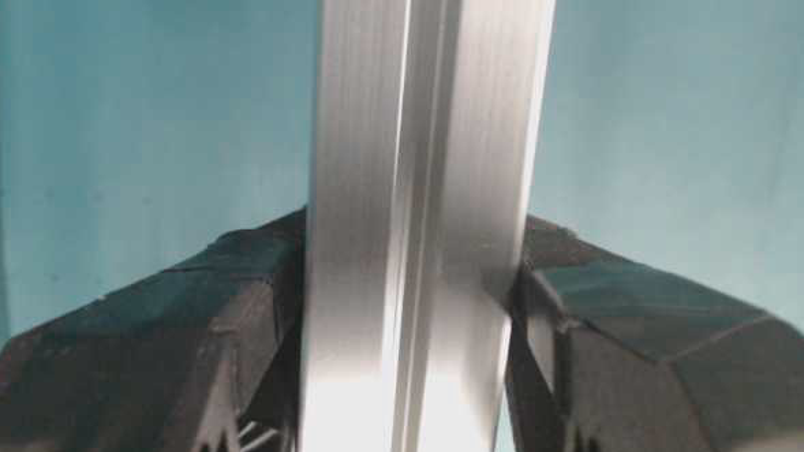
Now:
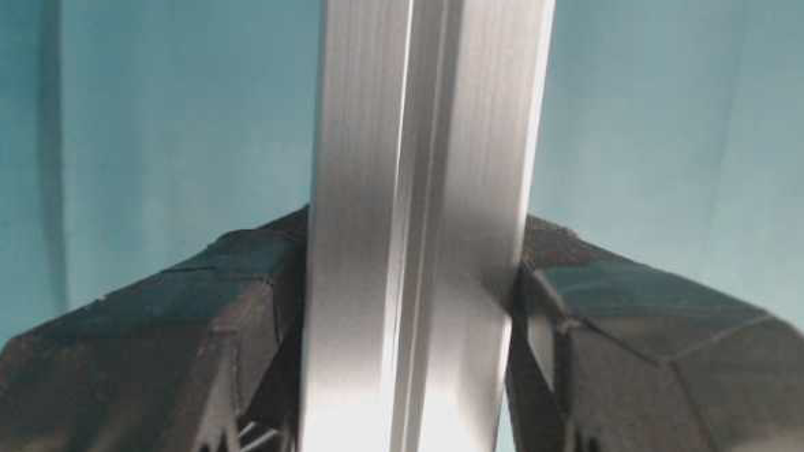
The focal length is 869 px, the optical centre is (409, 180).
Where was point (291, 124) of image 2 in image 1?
[274, 145]
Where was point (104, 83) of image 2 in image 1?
[52, 97]
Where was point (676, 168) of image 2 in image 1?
[727, 196]
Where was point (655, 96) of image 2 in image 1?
[705, 112]
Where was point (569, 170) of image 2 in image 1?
[602, 198]
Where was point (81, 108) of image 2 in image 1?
[25, 126]
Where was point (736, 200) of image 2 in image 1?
[797, 232]
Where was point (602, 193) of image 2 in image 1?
[640, 224]
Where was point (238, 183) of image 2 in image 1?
[212, 214]
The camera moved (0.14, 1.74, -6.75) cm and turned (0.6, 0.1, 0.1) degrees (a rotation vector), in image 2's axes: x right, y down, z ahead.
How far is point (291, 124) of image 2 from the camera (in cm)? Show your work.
Match in image 1: (274, 145)
Lens distortion: small
With the camera's turn undone = (274, 145) rotated by (-0.6, -0.1, -0.1) degrees = (272, 154)
Parallax in y = 154 − 124 = 30 px
Pixels from centre = 154 − 180 = -26 px
Depth = (focal length × move down − pixels from centre × move ahead) ÷ parallax = (869 × 1.74 − (-26) × (-6.75)) ÷ 30 = (1512.06 − 175.5) ÷ 30 = 1336.56 ÷ 30 = 44.6 cm
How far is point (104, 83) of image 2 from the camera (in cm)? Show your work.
Match in image 1: (52, 97)
Lens distortion: small
With the camera's turn undone = (52, 97) rotated by (-0.6, -0.1, -0.1) degrees = (50, 107)
Parallax in x = 50 − 104 = -54 px
Pixels from centre = 50 − 409 = -359 px
Depth = (focal length × move right − pixels from centre × move ahead) ÷ parallax = (869 × 0.14 − (-359) × (-6.75)) ÷ (-54) = (121.66 − 2423.25) ÷ (-54) = -2301.59 ÷ (-54) = 42.6 cm
